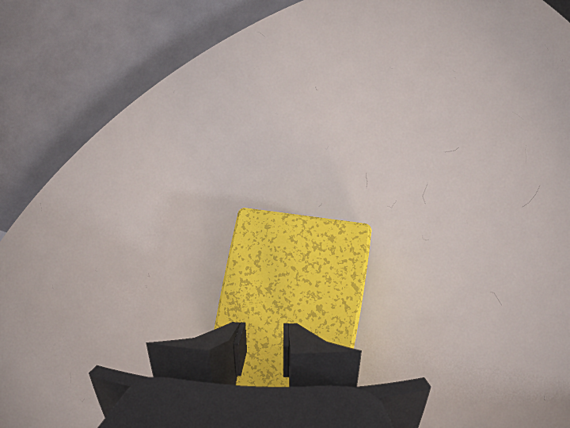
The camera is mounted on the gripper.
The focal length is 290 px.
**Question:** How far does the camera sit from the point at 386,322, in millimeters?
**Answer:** About 152 mm.

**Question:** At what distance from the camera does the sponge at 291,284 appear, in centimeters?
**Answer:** About 13.8 cm.

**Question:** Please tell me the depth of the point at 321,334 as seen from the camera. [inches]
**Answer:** About 5.1 in.

